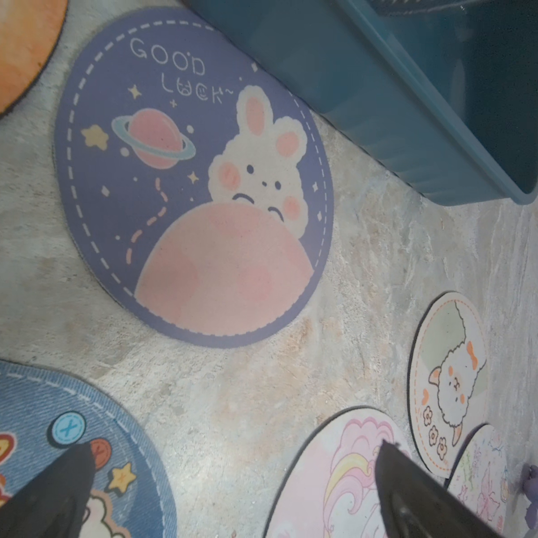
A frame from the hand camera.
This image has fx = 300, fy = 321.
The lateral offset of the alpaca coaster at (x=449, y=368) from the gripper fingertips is 21.6 centimetres to the right.
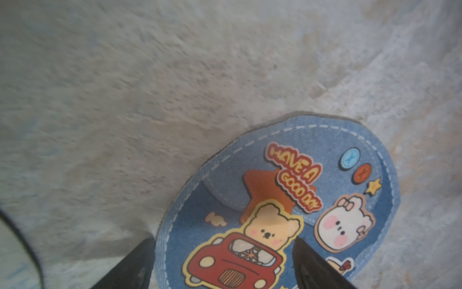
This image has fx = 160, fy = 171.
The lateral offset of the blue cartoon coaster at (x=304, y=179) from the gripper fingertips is 4.6 centimetres to the right.
